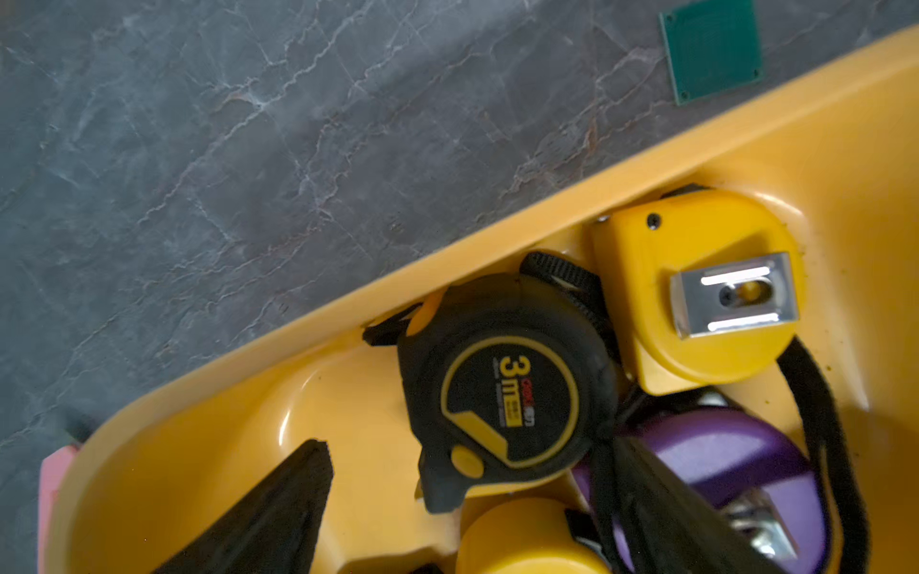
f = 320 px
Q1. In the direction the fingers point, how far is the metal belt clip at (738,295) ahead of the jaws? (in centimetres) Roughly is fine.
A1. 2 centimetres ahead.

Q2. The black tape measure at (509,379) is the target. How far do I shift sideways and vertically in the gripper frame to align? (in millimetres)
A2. You'd move 13 millimetres to the right and 22 millimetres up.

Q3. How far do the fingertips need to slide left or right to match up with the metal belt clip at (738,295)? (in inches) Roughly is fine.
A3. Should be 3 inches to the right.

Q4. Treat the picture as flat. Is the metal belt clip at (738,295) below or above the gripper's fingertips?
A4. In the picture, the metal belt clip at (738,295) is above the gripper's fingertips.

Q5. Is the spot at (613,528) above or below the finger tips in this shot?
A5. In the shot, the spot at (613,528) is below the finger tips.

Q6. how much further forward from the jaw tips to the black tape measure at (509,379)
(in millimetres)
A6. Still 8 millimetres.

